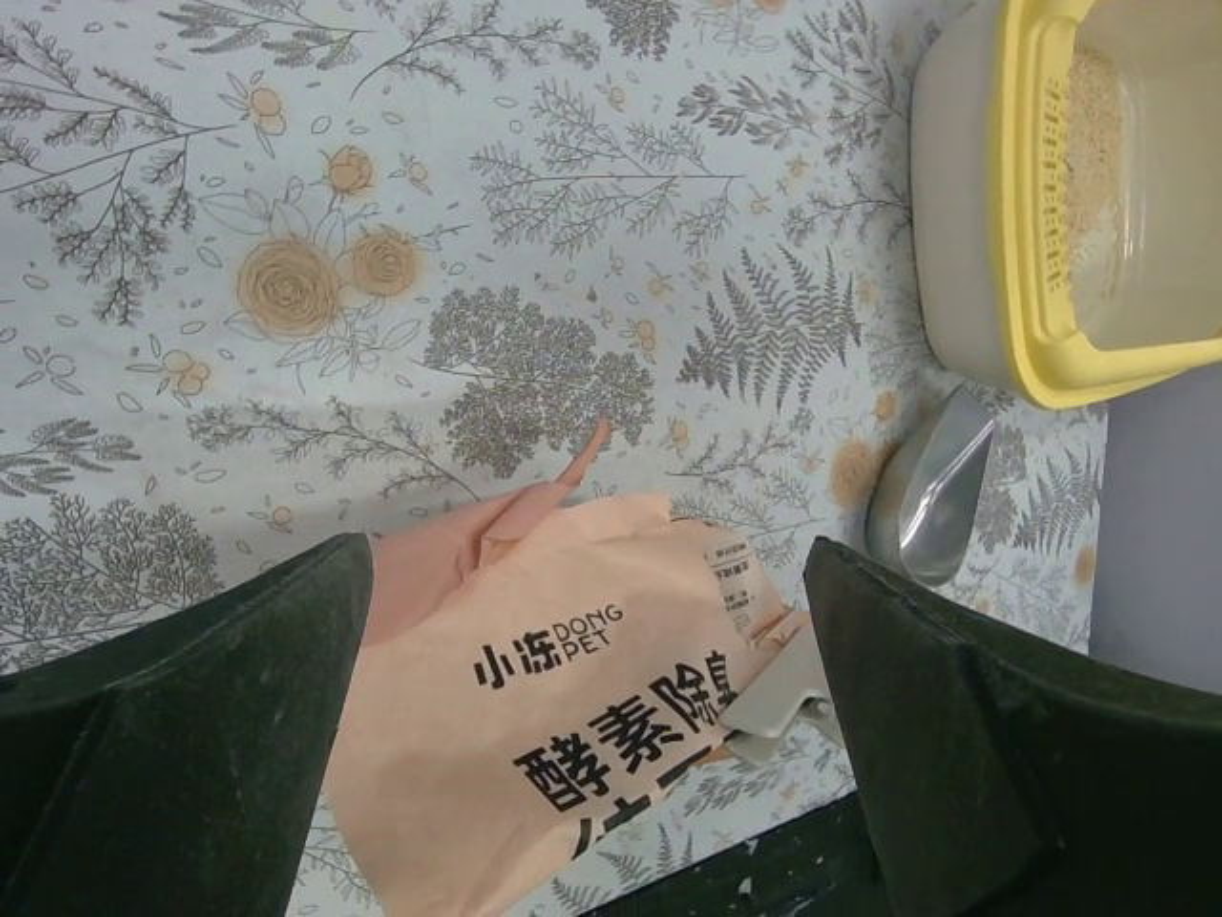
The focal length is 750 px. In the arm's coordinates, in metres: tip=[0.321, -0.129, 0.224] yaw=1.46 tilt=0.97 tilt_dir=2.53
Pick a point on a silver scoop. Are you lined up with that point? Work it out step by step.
Silver scoop: at (923, 507)
Going straight down, the gripper lands at: (318, 481)
Gap right in the picture ≈ 0.375 m
Gap up in the picture ≈ -0.032 m
Picture right, in the arm's axes = (cos(yaw), sin(yaw)) = (cos(1.46), sin(1.46)) = (0.111, 0.994)
Picture up, in the arm's axes = (-sin(yaw), cos(yaw)) = (-0.994, 0.111)
Move = gap right × picture right + gap up × picture up = 0.375 × (0.111, 0.994) + (-0.032) × (-0.994, 0.111) = (0.073, 0.369) m
Target = tip + move = (0.321, -0.129) + (0.073, 0.369) = (0.394, 0.240) m
Length of the move = √(0.073² + 0.369²) = 0.376 m
Lined up (within 0.02 m)? 0.376 ≥ 0.02, so no
